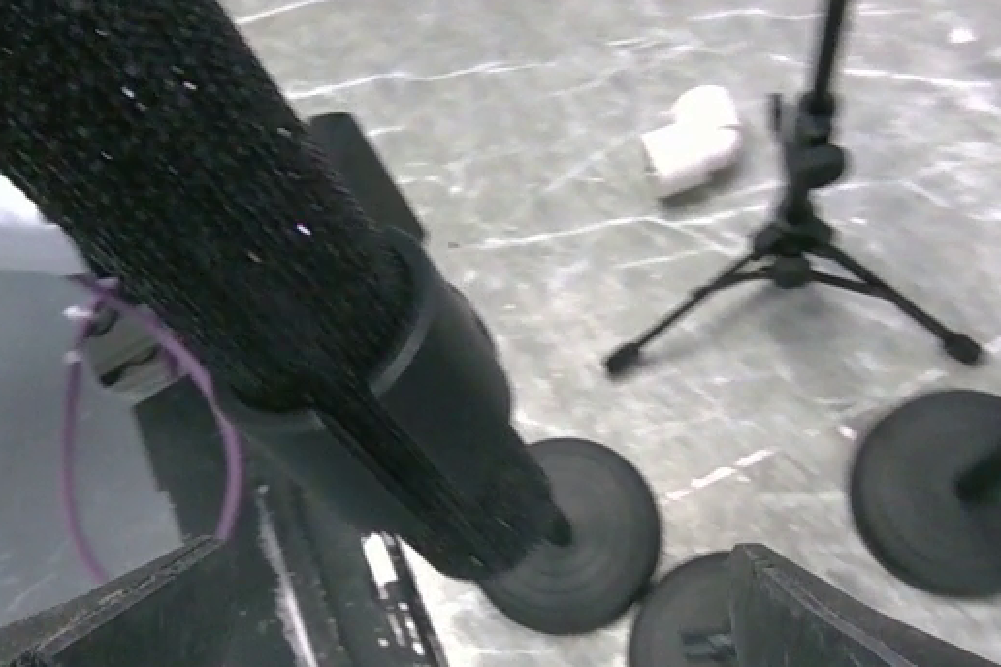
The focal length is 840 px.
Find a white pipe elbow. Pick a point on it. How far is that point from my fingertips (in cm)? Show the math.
Where the fingertips would meet: pixel (477, 561), depth ≈ 14.9 cm
White pipe elbow: pixel (691, 150), depth ≈ 48.8 cm
Forward = object depth − fingertip depth = 48.8 − 14.9 = 33.9 cm
Right of the fingertips ≈ 11.1 cm
Down from the fingertips ≈ -19.6 cm
Distance = √(forward² + right² + down²) = √(33.9² + 11.1² + (-19.6)²) = 40.7 cm
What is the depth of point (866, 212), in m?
0.488
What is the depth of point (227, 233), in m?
0.120
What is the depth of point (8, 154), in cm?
10.8
